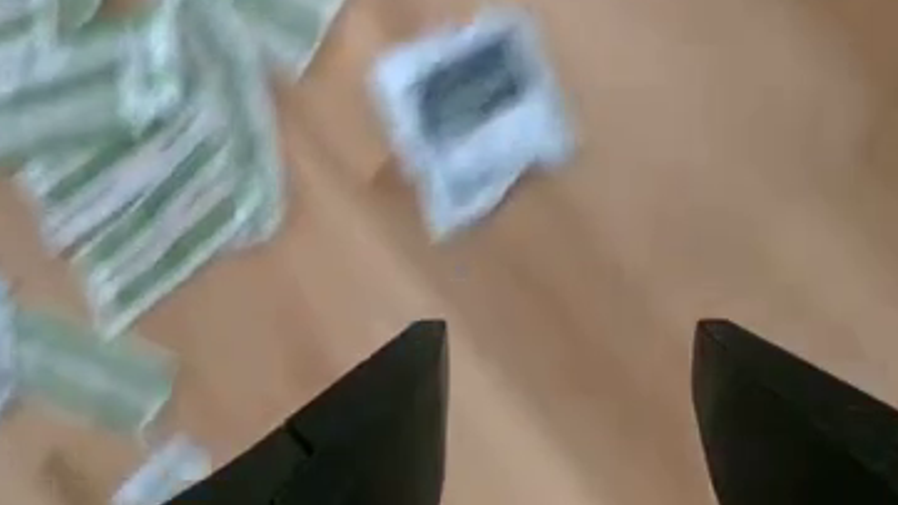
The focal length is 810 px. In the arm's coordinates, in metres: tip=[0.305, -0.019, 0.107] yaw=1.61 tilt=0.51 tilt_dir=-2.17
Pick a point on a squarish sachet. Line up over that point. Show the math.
Squarish sachet: pixel (471, 110)
Going straight down, the gripper lands at: (723, 255)
Offset right in the picture ≈ -0.071 m
Offset up in the picture ≈ 0.040 m
Picture right, in the arm's axes = (cos(yaw), sin(yaw)) = (cos(1.61), sin(1.61)) = (-0.039, 0.999)
Picture up, in the arm's axes = (-sin(yaw), cos(yaw)) = (-0.999, -0.039)
Move = offset right × picture right + offset up × picture up = -0.071 × (-0.039, 0.999) + 0.040 × (-0.999, -0.039) = (-0.037, -0.072) m
Target = tip + move = (0.305, -0.019) + (-0.037, -0.072) = (0.268, -0.091) m
Distance to move = √((-0.037)² + (-0.072)²) = 0.081 m
Lined up already (within 0.02 m)? 0.081 ≥ 0.02, so no
